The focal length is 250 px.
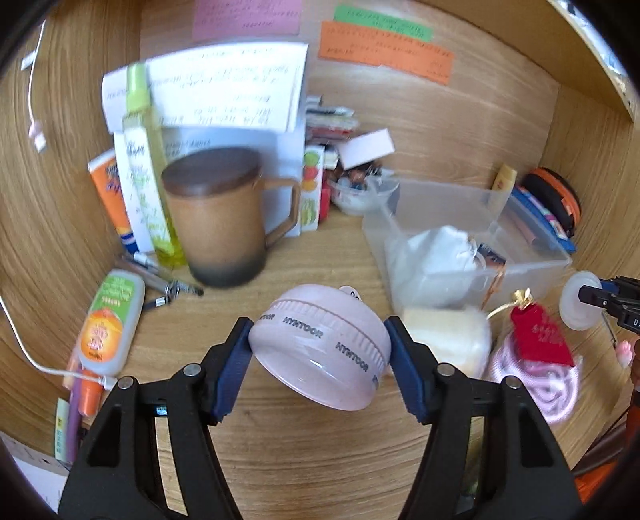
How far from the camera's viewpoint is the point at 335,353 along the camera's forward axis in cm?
7.9

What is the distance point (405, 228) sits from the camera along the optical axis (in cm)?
33.0

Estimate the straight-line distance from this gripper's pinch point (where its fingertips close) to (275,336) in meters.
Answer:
0.049

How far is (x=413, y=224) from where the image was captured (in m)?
0.327

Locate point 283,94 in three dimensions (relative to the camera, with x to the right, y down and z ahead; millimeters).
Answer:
(-27, -118, 146)

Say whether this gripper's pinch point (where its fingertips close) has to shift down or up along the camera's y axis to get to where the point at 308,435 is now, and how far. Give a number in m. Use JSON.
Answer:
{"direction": "down", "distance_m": 0.089}

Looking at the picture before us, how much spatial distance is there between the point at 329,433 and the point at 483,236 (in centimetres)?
36.2

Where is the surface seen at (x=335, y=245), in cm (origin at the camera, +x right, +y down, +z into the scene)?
(1.8, -1.6, 29.4)

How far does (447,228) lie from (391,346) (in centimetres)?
18.5

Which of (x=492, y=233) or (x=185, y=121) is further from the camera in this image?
(x=492, y=233)

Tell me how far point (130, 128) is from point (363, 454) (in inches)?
12.39

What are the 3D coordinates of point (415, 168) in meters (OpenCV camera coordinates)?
(0.166, -0.158, 0.386)

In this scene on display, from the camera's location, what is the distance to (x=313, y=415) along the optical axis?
0.501ft

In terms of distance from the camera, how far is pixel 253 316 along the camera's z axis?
0.213 meters

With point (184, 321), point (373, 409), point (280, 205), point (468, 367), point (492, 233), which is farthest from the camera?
point (492, 233)

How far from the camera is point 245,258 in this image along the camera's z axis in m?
0.218

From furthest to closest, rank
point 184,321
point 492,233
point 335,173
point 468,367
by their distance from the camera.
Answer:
point 492,233, point 335,173, point 184,321, point 468,367

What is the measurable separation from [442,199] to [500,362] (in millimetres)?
223

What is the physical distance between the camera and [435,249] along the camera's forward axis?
0.233 metres

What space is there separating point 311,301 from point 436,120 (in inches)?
15.50

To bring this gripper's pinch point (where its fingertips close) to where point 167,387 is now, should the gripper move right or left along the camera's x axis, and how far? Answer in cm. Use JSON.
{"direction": "left", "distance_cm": 4.9}

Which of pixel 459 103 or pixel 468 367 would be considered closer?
pixel 468 367

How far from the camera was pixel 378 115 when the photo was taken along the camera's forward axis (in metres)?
0.321

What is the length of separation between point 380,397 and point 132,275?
254mm

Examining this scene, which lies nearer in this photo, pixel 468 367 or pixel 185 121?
pixel 468 367

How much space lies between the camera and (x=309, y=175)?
0.850ft

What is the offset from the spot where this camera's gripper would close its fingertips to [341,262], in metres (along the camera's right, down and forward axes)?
(0.024, -0.031, 0.143)
